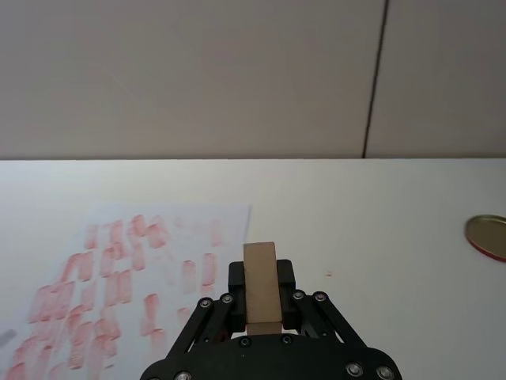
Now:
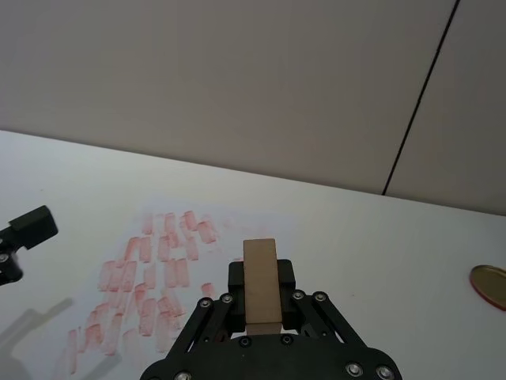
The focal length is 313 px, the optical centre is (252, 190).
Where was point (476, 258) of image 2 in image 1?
[469, 209]
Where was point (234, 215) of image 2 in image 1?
[187, 210]
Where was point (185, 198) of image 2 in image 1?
[133, 200]
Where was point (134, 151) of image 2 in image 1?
[82, 160]
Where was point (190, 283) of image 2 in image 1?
[133, 297]
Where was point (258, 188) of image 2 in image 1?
[215, 176]
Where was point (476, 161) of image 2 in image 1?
[453, 98]
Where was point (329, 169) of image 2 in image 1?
[291, 141]
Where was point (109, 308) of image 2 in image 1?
[39, 342]
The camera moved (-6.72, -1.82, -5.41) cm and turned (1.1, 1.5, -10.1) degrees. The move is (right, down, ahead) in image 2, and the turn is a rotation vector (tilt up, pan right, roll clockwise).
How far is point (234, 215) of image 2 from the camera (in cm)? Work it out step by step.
In image 1: (187, 210)
Lens distortion: small
Corrected for the turn = (187, 210) rotated by (-1.1, -1.5, 10.1) degrees = (175, 204)
Parallax in x = 175 − 234 = -59 px
Pixels from centre = 175 − 252 = -77 px
Depth = (focal length × move right − pixels from centre × move ahead) ÷ parallax = (313 × (-6.72) − (-77) × (-5.41)) ÷ (-59) = (-2103.36 − 416.57) ÷ (-59) = -2519.93 ÷ (-59) = 42.7 cm
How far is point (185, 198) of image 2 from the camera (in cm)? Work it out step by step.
In image 1: (133, 200)
Lens distortion: small
Corrected for the turn = (133, 200) rotated by (-1.1, -1.5, 10.1) degrees = (123, 184)
Parallax in x = 123 − 185 = -62 px
Pixels from centre = 123 − 252 = -129 px
Depth = (focal length × move right − pixels from centre × move ahead) ÷ parallax = (313 × (-6.72) − (-129) × (-5.41)) ÷ (-62) = (-2103.36 − 697.89) ÷ (-62) = -2801.25 ÷ (-62) = 45.2 cm
